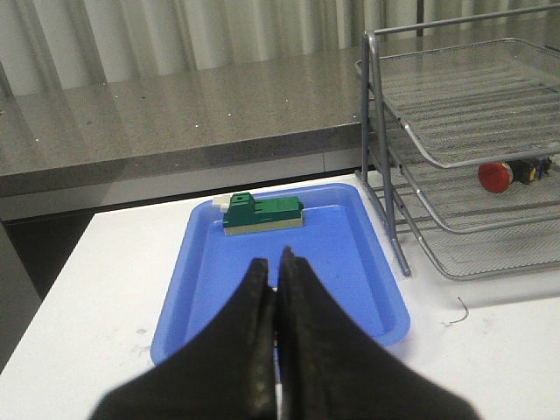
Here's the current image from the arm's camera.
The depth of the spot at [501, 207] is 59 centimetres.
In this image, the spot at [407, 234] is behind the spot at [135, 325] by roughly 8 centimetres.
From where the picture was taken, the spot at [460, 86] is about 61 centimetres away.
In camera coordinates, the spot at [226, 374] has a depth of 7 centimetres.
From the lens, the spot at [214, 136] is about 76 centimetres away.
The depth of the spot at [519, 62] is 66 centimetres.
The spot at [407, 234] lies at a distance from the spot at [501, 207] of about 13 centimetres.
